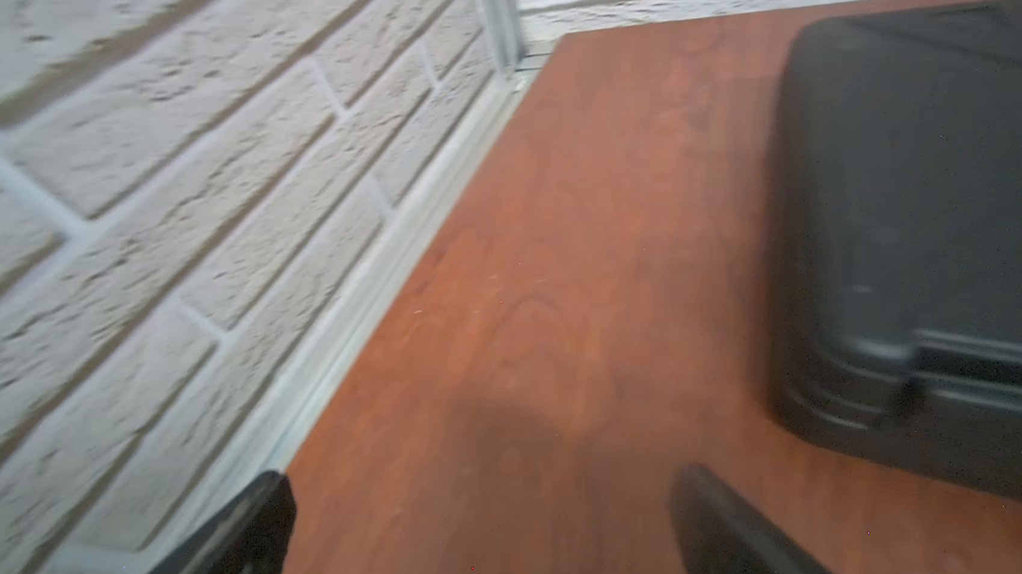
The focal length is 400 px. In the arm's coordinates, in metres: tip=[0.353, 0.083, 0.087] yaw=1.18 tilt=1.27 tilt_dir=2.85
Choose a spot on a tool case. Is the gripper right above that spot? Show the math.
Tool case: pixel (930, 229)
Going straight down, the gripper lands at: (550, 553)
Offset right in the picture ≈ 0.131 m
Offset up in the picture ≈ 0.056 m
Picture right, in the arm's axes = (cos(yaw), sin(yaw)) = (cos(1.18), sin(1.18)) = (0.381, 0.925)
Picture up, in the arm's axes = (-sin(yaw), cos(yaw)) = (-0.925, 0.381)
Move = offset right × picture right + offset up × picture up = 0.131 × (0.381, 0.925) + 0.056 × (-0.925, 0.381) = (-0.002, 0.143) m
Target = tip + move = (0.353, 0.083) + (-0.002, 0.143) = (0.351, 0.226) m
Length of the move = √((-0.002)² + 0.143²) = 0.143 m
Lined up (within 0.02 m)? 0.143 ≥ 0.02, so no
